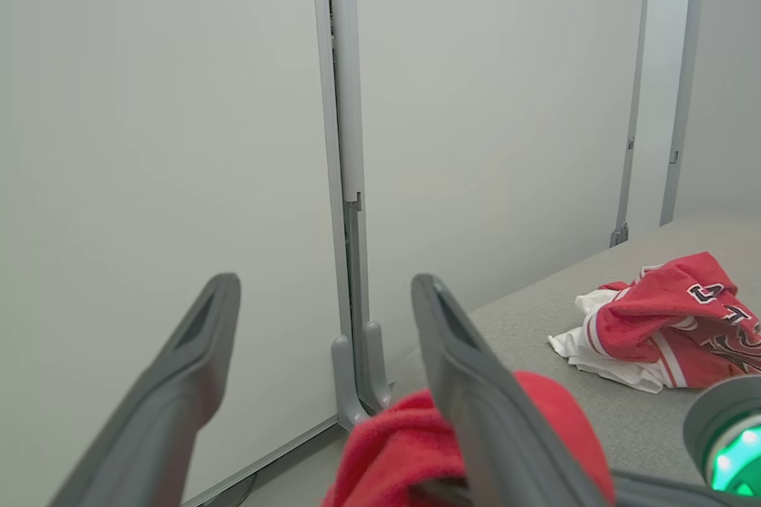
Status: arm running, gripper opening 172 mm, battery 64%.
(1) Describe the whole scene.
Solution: Two gray gripper fingers reach in from the bottom, with a piece of red cloth around and behind the right one. To the right, a crumpled red and white garment with lettering lies on a gray surface, near a round gray device with a glowing green light. Large pale panels with gray metal edges fill the background.
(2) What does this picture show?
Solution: A gray two-fingered gripper is held over red fabric, with a crumpled red and white jersey on a gray surface and pale panels behind.
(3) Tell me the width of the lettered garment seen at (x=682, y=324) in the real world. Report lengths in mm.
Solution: 120 millimeters
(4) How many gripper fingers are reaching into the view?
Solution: Two fingers
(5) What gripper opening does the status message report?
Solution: The reported gripper opening is 172 mm.
